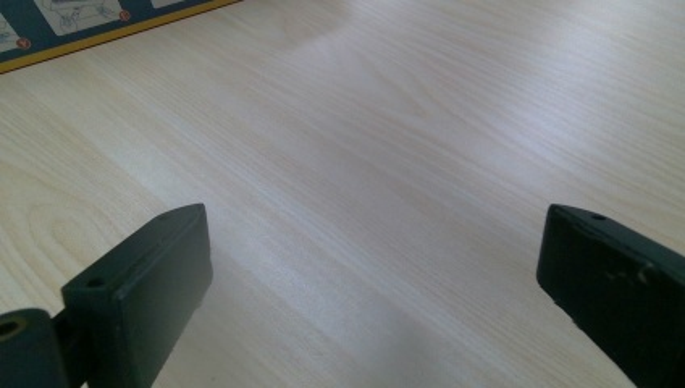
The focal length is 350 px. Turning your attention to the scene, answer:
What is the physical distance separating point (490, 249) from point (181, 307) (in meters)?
0.137

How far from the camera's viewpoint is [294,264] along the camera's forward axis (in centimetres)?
15.2

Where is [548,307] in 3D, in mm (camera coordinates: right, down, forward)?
(91, 50, 153)

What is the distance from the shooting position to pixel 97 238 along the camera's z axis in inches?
5.86

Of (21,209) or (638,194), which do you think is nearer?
(21,209)

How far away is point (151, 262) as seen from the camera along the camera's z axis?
2.58 inches

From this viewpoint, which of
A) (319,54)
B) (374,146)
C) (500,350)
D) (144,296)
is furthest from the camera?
(319,54)

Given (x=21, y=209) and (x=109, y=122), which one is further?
(x=109, y=122)

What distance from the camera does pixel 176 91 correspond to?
196 millimetres

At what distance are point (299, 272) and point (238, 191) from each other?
5.0cm

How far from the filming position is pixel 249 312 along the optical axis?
0.140 meters

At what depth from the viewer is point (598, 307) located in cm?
7.3

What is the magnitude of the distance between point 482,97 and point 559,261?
0.163 meters

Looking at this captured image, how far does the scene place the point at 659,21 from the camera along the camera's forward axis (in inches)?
11.26

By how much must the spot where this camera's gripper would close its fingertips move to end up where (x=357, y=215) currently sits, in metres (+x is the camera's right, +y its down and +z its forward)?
(-0.001, 0.004, 0.055)

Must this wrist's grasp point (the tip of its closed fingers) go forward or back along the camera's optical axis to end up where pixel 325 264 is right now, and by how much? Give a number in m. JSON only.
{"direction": "forward", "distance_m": 0.041}

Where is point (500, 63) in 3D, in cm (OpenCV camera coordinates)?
(10.8, -8.9, 23.9)

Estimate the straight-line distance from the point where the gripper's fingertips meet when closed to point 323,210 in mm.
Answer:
57

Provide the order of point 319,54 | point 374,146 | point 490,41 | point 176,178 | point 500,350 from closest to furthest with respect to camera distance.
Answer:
point 500,350 < point 176,178 < point 374,146 < point 319,54 < point 490,41

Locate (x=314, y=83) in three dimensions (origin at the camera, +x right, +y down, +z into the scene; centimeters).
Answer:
(-1.7, -6.6, 21.0)

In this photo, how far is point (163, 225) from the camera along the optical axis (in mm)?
78

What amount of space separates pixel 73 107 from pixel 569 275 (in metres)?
0.227

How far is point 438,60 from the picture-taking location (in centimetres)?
23.3

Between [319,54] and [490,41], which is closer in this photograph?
[319,54]

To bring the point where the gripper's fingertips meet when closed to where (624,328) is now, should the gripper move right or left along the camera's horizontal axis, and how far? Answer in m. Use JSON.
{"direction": "right", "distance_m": 0.046}

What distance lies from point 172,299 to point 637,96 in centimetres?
29.8

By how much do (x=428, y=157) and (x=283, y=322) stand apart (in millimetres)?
112
